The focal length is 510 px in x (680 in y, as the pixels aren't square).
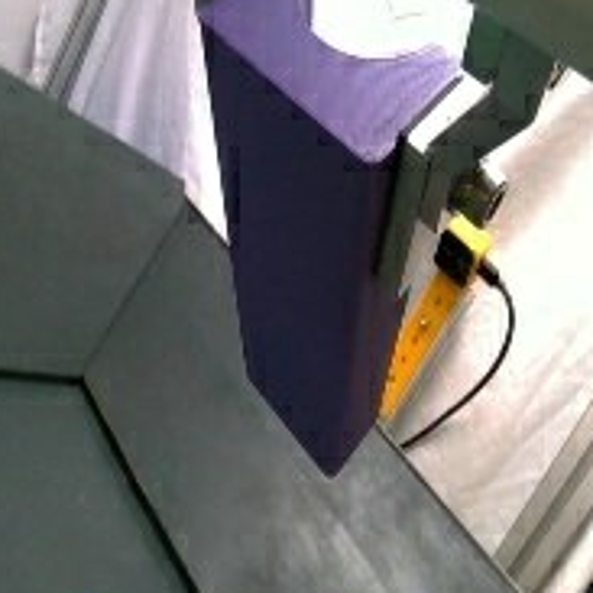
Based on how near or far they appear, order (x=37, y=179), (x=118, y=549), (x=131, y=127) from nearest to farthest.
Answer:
(x=118, y=549) < (x=37, y=179) < (x=131, y=127)

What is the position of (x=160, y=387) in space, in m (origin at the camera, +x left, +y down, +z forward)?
(0.134, 0.067, 0.496)

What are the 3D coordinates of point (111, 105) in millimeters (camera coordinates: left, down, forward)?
(323, -251, 868)

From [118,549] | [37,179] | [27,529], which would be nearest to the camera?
[27,529]

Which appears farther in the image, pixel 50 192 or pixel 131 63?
pixel 131 63

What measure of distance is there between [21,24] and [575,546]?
1.04 m

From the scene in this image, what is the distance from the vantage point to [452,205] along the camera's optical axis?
10.5cm

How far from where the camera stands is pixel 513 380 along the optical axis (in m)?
0.54

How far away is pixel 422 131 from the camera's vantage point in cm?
10.2

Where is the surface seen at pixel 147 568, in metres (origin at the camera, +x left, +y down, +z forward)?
(0.118, 0.161, 0.399)

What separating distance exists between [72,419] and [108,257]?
0.14 m

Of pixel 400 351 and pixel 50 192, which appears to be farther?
pixel 400 351

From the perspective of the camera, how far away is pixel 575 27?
63 millimetres

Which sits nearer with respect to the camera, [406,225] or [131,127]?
[406,225]

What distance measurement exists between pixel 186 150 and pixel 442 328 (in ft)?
1.44

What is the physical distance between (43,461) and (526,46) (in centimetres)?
42.0

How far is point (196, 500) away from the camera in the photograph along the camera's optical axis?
1.446 ft

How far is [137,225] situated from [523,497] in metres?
0.46

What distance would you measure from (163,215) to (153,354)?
15.0 cm

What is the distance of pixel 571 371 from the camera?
20.12 inches

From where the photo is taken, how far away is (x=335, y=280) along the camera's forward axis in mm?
134

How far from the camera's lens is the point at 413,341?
547 millimetres

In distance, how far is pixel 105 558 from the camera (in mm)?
378
